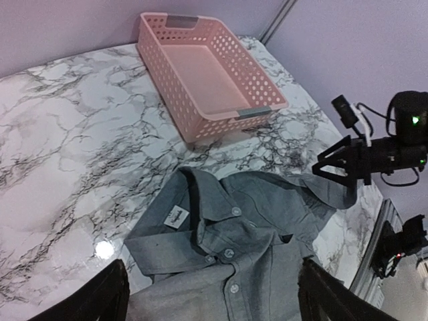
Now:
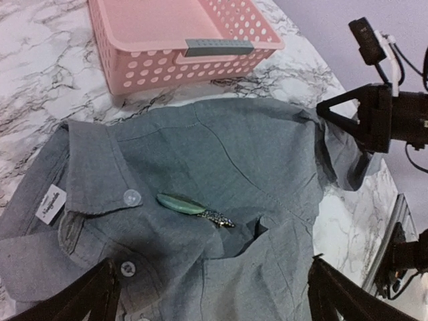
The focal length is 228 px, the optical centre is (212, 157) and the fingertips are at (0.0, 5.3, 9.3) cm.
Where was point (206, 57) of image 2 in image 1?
[244, 118]
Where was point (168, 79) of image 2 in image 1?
[220, 132]
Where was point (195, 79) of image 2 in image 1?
[233, 130]
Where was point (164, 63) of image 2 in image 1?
[221, 123]
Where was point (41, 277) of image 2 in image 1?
[177, 258]
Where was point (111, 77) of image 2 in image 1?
[188, 131]
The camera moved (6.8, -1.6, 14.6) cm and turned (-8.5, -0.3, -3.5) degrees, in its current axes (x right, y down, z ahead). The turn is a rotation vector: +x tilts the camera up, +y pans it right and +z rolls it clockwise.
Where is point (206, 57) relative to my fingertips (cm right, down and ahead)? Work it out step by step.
Match in image 1: (244, 118)
Lens distortion: small
Without the rotation = (244, 118) rotated by (8.5, 0.3, 3.5) degrees = (250, 84)
Shift in x = 250 - 206 = 44 px
Pixels from centre = 250 - 212 = 38 px
Depth = (focal length × move right - pixels from centre × move ahead) / shift = (228 × 6.8 - 38 × 14.6) / 44 = (1550.4 - 554.8) / 44 = 995.6 / 44 = 22.6 cm
Right of the camera ≈ -0.6 cm
Down from the camera ≈ -10.6 cm
Offset = (right, down, depth) - fingertips = (-0.6, -10.6, 22.6) - (0.0, 5.3, 9.3) = (-0.6, -15.9, 13.3) cm
Between the fingers? no
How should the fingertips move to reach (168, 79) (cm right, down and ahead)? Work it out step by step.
Match in image 1: (220, 132)
Lens distortion: small
Without the rotation = (220, 132) rotated by (8.5, 0.3, 3.5) degrees = (224, 98)
Shift in x = 224 - 168 = 56 px
Pixels from centre = 224 - 212 = 12 px
Depth = (focal length × move right - pixels from centre × move ahead) / shift = (228 × 6.8 - 12 × 14.6) / 56 = (1550.4 - 175.2) / 56 = 1375.2 / 56 = 24.6 cm
Right of the camera ≈ -4.9 cm
Down from the camera ≈ -8.8 cm
Offset = (right, down, depth) - fingertips = (-4.9, -8.8, 24.6) - (0.0, 5.3, 9.3) = (-4.9, -14.1, 15.3) cm
Between the fingers? no
